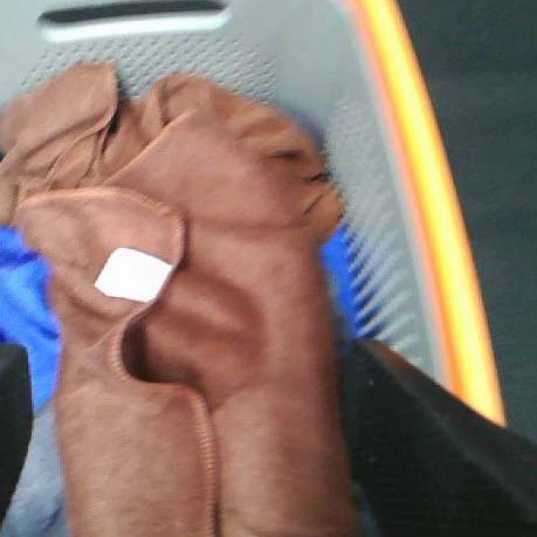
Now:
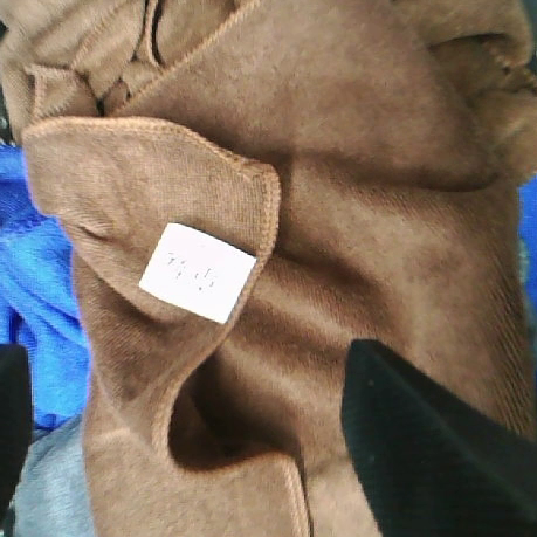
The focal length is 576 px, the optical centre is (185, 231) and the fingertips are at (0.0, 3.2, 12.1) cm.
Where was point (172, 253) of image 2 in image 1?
[117, 264]
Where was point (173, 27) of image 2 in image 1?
[113, 154]
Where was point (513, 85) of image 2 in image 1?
[308, 184]
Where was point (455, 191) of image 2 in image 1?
[281, 229]
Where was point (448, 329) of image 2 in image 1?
[285, 307]
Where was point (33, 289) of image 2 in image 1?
[18, 307]
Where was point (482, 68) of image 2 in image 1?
[290, 175]
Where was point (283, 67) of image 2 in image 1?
[181, 171]
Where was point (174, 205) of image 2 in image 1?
[118, 240]
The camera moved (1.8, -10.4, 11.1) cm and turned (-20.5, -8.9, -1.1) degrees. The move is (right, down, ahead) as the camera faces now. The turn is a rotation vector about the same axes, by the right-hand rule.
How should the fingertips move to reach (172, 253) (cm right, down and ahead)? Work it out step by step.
Same point in image 1: (117, 264)
Lens distortion: small
With the camera's turn undone = (117, 264) rotated by (20.5, 8.9, 1.1) degrees = (208, 52)
Disparity in y = 52 - 253 = -201 px
Pixels from centre = 52 - 231 = -179 px
Depth = (focal length × move down - pixels from centre × move ahead) / disparity = (576 × (-10.4) - (-179) × 11.1) / (-201) = (-5990.4 - (-1986.9)) / (-201) = -4003.5 / (-201) = 19.9 cm
Right of the camera = (x - centre x) × depth / focal length = (172 - 185) × 19.9 / 576 = -0.4 cm
Down from the camera = (y - centre y) × depth / focal length = (253 - 231) × 19.9 / 576 = 0.8 cm
From the fingertips = (right, down, depth) - fingertips = (-0.4, 0.8, 19.9) - (0.0, 3.2, 12.1) = (-0.4, -2.4, 7.8) cm
If I closed now, would that point be between the fingertips? no
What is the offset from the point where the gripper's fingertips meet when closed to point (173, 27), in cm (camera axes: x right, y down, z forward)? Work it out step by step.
Same point in image 1: (113, 154)
Lens distortion: small
With the camera's turn undone = (113, 154) rotated by (20.5, 8.9, 1.1) degrees = (204, -76)
Disparity in y = -76 - 27 = -103 px
Pixels from centre = -76 - 231 = -307 px
Depth = (focal length × move down - pixels from centre × move ahead) / disparity = (576 × (-10.4) - (-307) × 11.1) / (-103) = (-5990.4 - (-3407.7)) / (-103) = -2582.7 / (-103) = 25.1 cm
Right of the camera = (x - centre x) × depth / focal length = (173 - 185) × 25.1 / 576 = -0.5 cm
Down from the camera = (y - centre y) × depth / focal length = (27 - 231) × 25.1 / 576 = -8.9 cm
From the fingertips = (right, down, depth) - fingertips = (-0.5, -8.9, 25.1) - (0.0, 3.2, 12.1) = (-0.5, -12.1, 13.0) cm
If I closed now, would that point be between the fingertips? no
